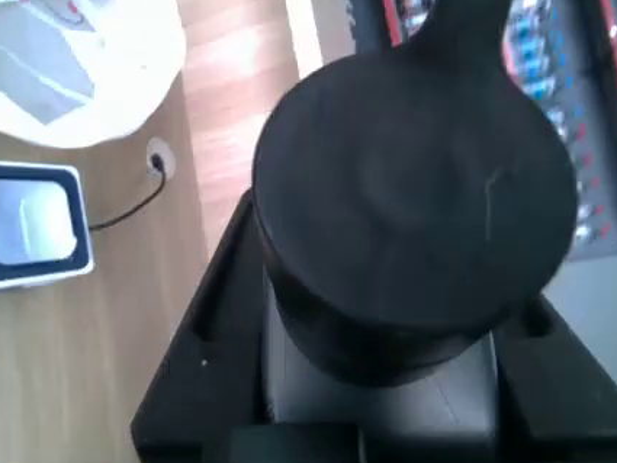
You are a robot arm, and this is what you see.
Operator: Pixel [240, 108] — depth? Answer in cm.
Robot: 68 cm
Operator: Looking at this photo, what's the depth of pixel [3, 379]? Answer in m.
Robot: 0.37 m
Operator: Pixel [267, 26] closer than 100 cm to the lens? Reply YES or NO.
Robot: YES
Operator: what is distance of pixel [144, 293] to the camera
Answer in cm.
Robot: 54 cm
